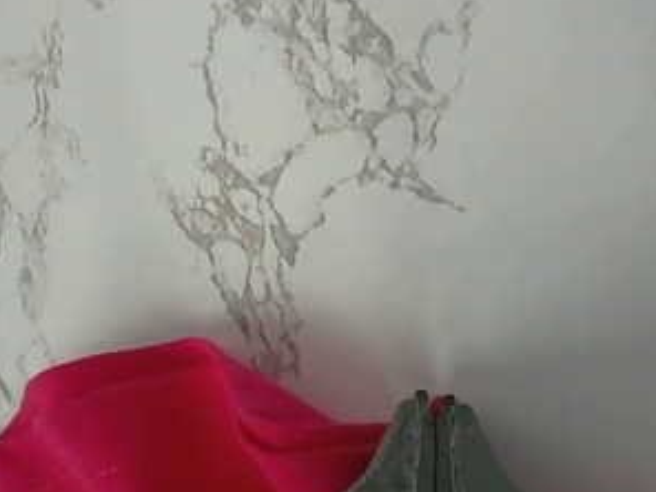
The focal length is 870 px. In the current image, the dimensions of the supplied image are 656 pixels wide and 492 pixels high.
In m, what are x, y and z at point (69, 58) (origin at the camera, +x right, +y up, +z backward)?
(-0.058, 0.042, -0.210)

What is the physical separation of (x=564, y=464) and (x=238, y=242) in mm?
79

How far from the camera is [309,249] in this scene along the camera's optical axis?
0.170 metres

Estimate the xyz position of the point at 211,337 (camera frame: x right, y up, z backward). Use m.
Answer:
(-0.024, -0.019, -0.183)

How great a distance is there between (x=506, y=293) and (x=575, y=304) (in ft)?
0.041

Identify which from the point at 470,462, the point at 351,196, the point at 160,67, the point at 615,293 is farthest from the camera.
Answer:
the point at 160,67

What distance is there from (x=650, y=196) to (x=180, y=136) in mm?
100

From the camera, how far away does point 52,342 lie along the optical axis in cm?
21.0

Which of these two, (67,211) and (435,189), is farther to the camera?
(67,211)

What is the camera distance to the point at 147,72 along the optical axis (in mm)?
196

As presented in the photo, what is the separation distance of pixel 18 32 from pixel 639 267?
15.9 centimetres

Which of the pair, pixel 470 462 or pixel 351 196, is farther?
pixel 351 196

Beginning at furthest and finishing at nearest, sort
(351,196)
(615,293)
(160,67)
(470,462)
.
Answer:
1. (160,67)
2. (351,196)
3. (615,293)
4. (470,462)

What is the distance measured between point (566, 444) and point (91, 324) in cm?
11.3

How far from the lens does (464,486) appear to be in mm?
101

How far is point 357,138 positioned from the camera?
165 mm

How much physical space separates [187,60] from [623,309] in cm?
10.6

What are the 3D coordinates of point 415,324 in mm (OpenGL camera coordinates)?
(16, -14, -156)

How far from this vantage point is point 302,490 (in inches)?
6.20

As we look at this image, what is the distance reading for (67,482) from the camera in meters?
0.189

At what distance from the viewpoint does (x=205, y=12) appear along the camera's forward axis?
0.614 feet

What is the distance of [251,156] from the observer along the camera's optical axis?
0.587 feet
